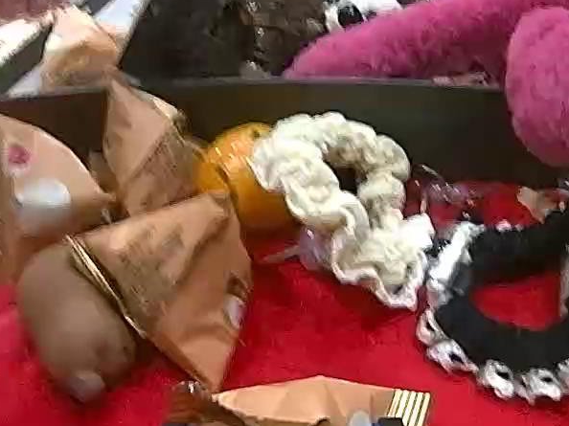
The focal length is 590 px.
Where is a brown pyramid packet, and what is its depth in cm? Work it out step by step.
Pixel: (147, 153)
Opposite edges: (104, 156), (182, 130)
Span in pixels = √((182 - 104)² + (156 - 130)²) = 82 px
True span ≈ 2.9 cm
Depth = focal length · true span / span in pixels = 590 · 2.9 / 82 = 20.9 cm
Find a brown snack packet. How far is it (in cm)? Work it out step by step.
Pixel: (174, 270)
Opposite edges: (124, 318), (250, 277)
Span in pixels = √((250 - 124)² + (318 - 277)²) = 133 px
True span ≈ 3.6 cm
Depth = focal length · true span / span in pixels = 590 · 3.6 / 133 = 16.0 cm
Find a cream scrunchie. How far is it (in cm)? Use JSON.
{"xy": [376, 249], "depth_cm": 15.8}
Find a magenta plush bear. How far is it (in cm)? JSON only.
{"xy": [541, 11], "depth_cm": 15.7}
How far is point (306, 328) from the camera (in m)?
0.171
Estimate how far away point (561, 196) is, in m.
0.196
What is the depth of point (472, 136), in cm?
19.4
